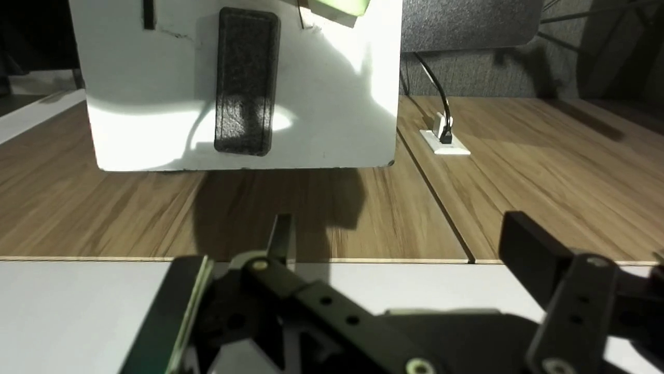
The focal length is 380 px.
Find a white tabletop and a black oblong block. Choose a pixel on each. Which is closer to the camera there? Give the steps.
White tabletop: at (76, 311), depth ≈ 43.7 cm
Black oblong block: at (246, 77), depth ≈ 35.4 cm
Depths: 35.4 < 43.7
Closer to the camera: black oblong block
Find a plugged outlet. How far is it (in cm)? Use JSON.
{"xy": [444, 141], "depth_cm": 91.3}
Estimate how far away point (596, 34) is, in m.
1.212
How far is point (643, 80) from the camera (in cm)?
127.9
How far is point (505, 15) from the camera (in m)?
0.433
